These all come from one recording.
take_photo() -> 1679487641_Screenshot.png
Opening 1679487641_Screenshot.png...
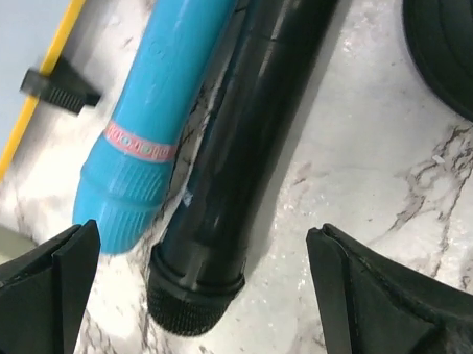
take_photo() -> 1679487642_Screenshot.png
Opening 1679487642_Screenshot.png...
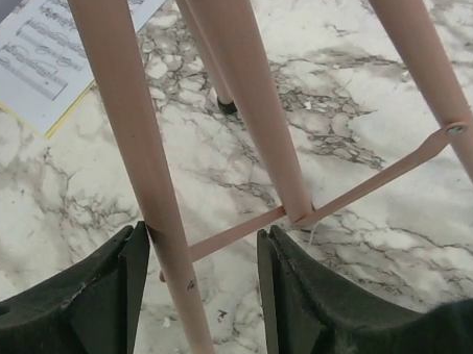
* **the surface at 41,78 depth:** 0.487 m.
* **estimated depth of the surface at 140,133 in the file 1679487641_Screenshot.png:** 0.186 m.
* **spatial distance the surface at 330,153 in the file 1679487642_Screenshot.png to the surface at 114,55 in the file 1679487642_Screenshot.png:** 0.267 m.
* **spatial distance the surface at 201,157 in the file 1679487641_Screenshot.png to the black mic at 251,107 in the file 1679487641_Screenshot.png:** 0.033 m.
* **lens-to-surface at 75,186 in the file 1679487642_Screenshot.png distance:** 0.404 m.
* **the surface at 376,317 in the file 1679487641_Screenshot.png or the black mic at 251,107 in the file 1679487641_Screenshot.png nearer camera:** The surface at 376,317 in the file 1679487641_Screenshot.png.
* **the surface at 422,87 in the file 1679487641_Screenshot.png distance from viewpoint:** 0.178 m.
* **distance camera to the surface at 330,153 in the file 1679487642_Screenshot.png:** 0.346 m.
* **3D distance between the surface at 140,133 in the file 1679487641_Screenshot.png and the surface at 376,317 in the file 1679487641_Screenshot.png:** 0.132 m.
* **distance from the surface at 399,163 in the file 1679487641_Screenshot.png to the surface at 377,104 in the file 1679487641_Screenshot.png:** 0.029 m.
